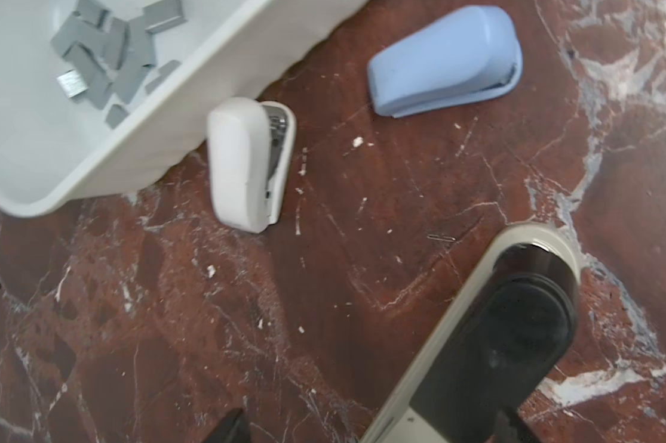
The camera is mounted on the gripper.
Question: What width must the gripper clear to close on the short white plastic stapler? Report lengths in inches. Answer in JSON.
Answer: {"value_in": 1.5}

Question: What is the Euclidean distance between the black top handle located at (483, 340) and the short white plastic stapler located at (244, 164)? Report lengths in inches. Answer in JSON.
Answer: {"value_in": 4.8}

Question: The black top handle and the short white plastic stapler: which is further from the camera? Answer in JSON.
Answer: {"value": "short white plastic stapler"}

